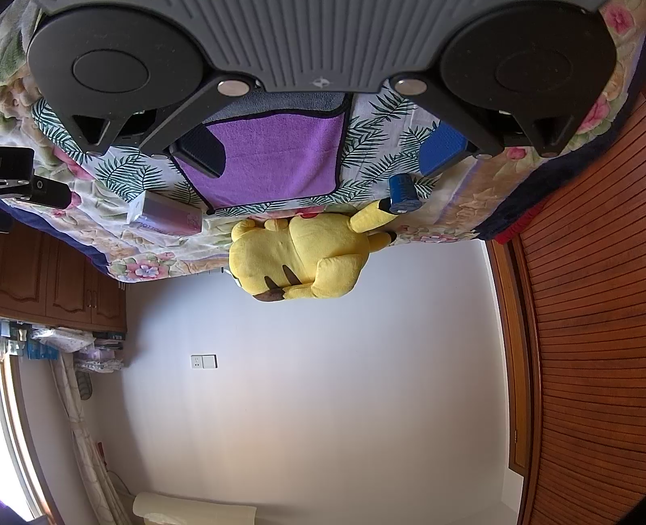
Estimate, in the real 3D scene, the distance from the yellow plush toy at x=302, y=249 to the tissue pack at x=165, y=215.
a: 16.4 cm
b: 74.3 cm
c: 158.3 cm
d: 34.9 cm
d
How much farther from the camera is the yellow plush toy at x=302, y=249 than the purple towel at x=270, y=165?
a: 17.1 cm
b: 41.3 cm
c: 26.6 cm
c
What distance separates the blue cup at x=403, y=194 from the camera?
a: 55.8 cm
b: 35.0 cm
a
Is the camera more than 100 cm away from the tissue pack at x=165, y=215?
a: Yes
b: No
b
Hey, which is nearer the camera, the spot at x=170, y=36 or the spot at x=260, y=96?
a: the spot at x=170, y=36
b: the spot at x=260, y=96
a
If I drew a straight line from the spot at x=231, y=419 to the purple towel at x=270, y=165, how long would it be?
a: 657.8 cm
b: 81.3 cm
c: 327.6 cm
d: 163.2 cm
d
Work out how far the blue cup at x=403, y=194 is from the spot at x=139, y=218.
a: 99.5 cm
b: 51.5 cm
b
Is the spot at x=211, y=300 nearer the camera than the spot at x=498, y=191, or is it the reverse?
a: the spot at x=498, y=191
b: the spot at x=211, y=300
a
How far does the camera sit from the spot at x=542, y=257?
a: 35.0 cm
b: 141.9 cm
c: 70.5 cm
c
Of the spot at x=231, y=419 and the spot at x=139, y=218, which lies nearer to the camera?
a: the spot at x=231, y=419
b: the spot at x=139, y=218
b
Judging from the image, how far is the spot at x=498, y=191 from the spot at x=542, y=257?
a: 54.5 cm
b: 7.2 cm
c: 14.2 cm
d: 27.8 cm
d
